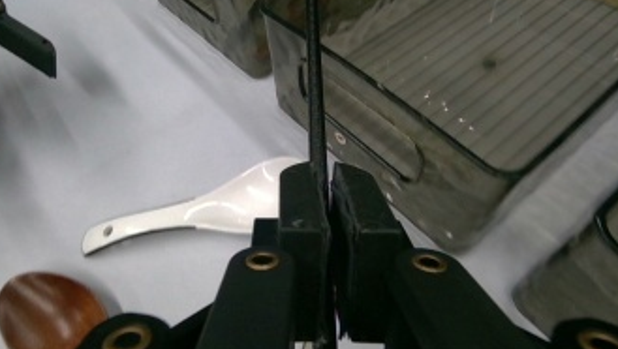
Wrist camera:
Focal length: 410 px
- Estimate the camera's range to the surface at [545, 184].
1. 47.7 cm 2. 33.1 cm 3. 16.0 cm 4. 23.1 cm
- 4
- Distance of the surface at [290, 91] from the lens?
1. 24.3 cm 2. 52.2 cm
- 1
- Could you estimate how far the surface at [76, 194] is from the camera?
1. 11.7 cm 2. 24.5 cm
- 2
